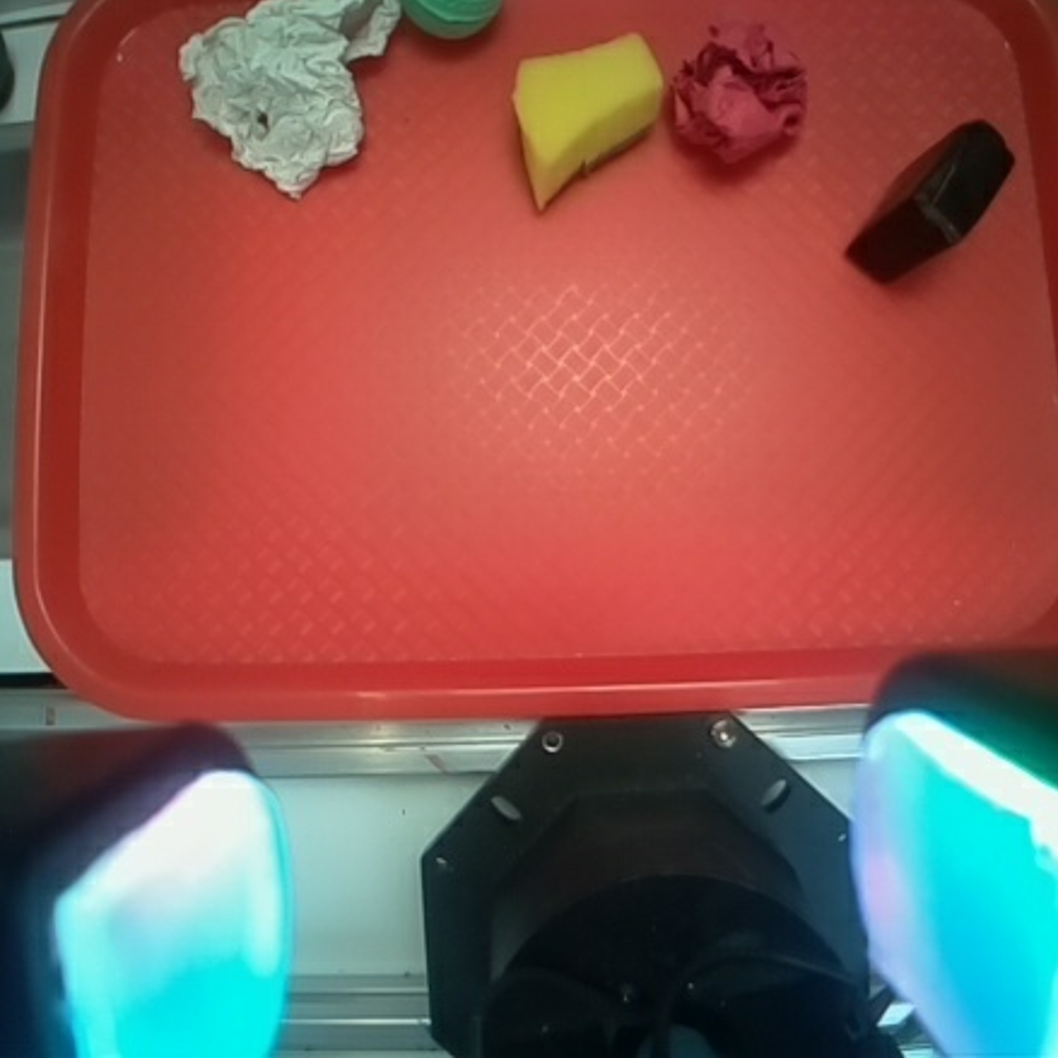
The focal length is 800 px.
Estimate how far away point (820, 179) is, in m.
0.308
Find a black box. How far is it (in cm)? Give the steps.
Pixel: (933, 201)
Edge pixels: (865, 274), (1001, 138)
Size in pixels = √((1001 - 865)² + (274 - 138)²) = 192 px
True size ≈ 6.5 cm
Depth = focal length × true size / size in pixels = 800 × 6.5 / 192 = 27.1 cm
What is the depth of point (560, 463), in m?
0.295
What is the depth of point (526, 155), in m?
0.290
